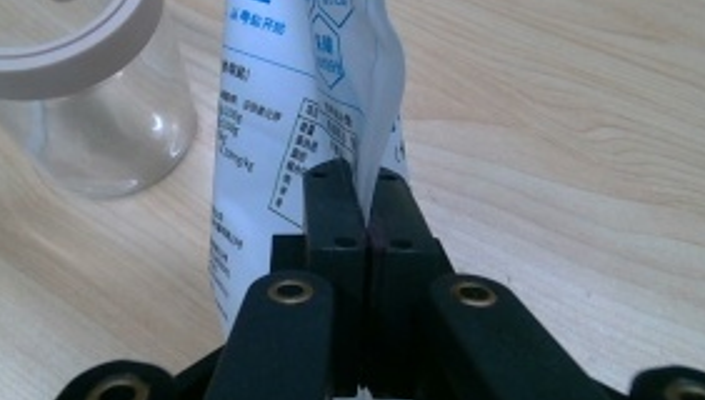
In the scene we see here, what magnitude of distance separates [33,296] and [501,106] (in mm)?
229

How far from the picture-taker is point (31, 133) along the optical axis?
0.184m

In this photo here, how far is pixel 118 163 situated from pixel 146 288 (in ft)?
0.172

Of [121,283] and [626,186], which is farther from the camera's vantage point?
[626,186]

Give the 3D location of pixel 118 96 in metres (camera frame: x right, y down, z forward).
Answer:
(-0.082, -0.036, 0.182)

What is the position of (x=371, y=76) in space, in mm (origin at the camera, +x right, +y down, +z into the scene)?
(3, -22, 96)

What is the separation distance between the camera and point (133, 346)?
0.208m

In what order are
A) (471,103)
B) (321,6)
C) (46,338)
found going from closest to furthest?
1. (321,6)
2. (46,338)
3. (471,103)

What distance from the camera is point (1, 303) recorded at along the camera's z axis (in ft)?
0.689

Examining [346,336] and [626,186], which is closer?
[346,336]

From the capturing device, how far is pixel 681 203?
258 mm

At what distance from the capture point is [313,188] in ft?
0.333

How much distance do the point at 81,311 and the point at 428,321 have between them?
0.185m

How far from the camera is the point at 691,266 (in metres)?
0.245

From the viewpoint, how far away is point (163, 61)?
19.6 cm

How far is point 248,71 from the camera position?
0.418 ft

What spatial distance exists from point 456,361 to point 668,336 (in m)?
0.204

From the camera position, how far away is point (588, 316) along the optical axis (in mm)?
231

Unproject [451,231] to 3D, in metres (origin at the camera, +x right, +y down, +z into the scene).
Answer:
(0.042, 0.013, 0.242)

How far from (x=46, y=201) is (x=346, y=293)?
0.202 meters

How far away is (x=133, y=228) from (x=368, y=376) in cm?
17.5

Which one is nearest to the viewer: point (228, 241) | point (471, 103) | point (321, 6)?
point (321, 6)

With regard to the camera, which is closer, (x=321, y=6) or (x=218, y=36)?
(x=321, y=6)
